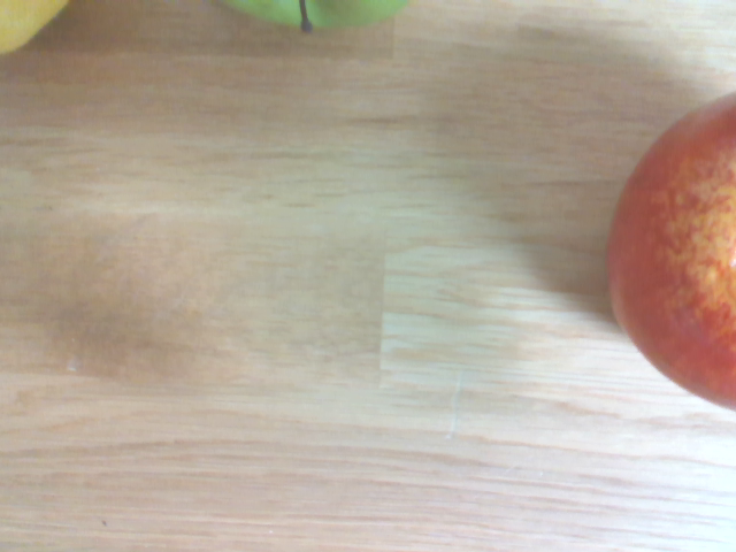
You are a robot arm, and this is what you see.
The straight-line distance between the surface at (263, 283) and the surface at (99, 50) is 0.088m.
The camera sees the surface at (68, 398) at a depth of 0.216m.
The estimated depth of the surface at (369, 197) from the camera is 0.213m.
